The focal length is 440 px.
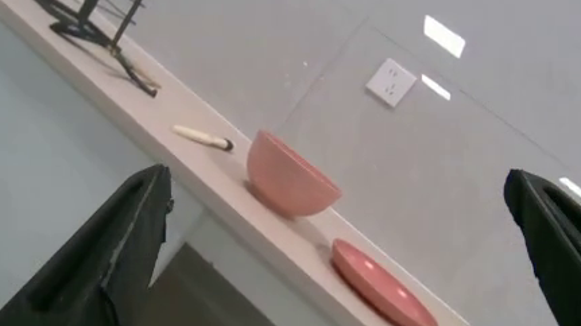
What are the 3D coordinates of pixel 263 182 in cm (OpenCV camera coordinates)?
(-3.3, 2.5, 55.0)

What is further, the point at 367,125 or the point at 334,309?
the point at 367,125

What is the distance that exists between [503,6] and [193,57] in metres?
0.749

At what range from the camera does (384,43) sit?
3.377 feet

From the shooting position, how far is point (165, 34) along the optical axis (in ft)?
3.973

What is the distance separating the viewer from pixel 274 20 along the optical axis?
3.683 ft

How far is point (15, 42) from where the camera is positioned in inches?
22.07

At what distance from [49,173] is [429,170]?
2.405 feet

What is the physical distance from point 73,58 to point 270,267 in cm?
34.4

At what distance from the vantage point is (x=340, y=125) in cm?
103.8

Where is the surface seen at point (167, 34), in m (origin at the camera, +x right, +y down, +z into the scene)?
(-0.324, -0.341, 1.208)

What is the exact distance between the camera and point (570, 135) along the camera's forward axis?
0.882m

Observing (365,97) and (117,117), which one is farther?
(365,97)

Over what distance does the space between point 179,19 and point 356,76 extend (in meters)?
0.506

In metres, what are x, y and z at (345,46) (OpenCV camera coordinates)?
(0.132, -0.275, 1.058)

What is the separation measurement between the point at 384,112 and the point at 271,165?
53.7 cm

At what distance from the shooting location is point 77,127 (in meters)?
0.521

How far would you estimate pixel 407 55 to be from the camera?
3.311 ft

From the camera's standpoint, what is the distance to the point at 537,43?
0.926 metres

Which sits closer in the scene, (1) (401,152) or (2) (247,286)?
(2) (247,286)

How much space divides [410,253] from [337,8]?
602mm
